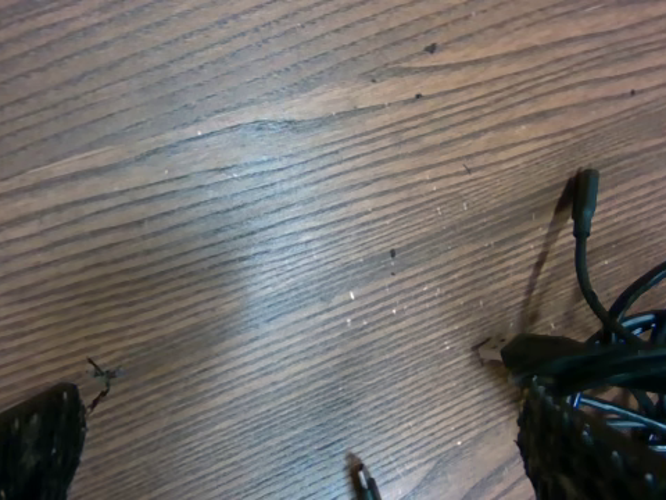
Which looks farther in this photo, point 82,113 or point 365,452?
point 365,452

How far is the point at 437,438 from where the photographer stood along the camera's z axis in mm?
193

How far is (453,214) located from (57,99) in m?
0.16

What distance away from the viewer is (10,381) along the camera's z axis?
0.487 feet

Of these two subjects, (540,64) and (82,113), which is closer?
(82,113)

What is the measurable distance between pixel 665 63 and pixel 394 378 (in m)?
0.21

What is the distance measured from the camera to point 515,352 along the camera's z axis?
7.12 inches

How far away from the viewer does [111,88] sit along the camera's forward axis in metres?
0.16

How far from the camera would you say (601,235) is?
221 millimetres

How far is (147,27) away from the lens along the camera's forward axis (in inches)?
6.55

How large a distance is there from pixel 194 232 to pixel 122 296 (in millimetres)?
35

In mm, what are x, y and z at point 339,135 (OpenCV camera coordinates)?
(2, -47, 186)

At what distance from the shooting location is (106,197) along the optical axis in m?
0.16

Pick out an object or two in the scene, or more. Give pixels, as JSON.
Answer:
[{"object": "cables", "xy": [654, 367]}]

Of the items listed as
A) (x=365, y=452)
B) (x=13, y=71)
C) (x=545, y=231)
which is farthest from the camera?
(x=545, y=231)

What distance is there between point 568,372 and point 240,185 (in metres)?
0.14

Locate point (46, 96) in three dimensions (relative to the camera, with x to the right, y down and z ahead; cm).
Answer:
(-10.3, -5.5, 15.5)

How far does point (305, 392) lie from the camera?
0.18 m
